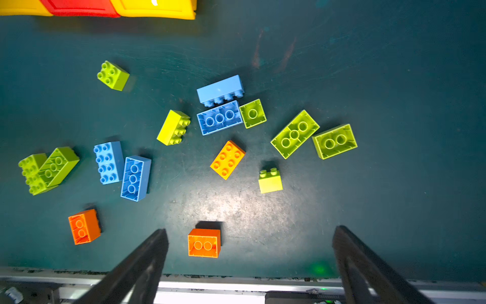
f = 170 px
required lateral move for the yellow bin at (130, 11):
left
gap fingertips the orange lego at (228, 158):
17 cm
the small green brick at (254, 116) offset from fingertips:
2 cm right, 0 cm up and 18 cm forward
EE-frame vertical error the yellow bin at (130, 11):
13 cm up
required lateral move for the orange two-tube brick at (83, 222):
left
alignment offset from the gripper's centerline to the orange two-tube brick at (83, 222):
28 cm left and 17 cm down
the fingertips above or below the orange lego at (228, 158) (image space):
below
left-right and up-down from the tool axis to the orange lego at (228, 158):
2 cm left and 5 cm down
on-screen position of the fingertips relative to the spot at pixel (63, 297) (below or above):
above
